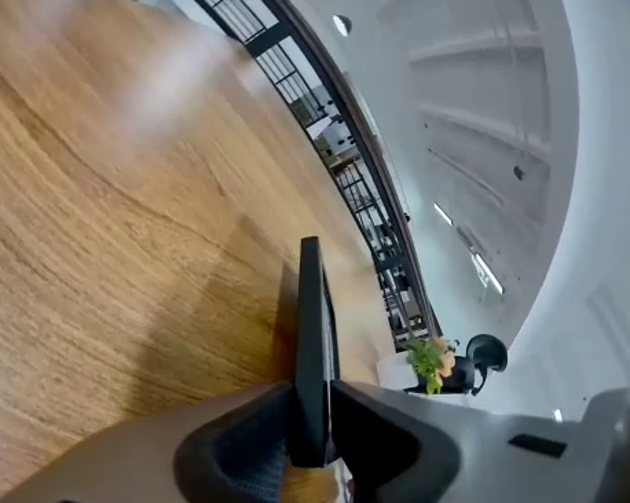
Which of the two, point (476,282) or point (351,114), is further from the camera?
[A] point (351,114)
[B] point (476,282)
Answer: [B] point (476,282)
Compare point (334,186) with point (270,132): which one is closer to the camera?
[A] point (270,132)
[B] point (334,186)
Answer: [A] point (270,132)
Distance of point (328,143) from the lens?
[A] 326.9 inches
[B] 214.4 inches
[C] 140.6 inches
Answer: [B] 214.4 inches
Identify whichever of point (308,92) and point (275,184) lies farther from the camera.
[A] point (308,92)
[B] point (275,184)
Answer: [A] point (308,92)
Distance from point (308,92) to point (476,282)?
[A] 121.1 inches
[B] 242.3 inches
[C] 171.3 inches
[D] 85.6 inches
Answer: [B] 242.3 inches
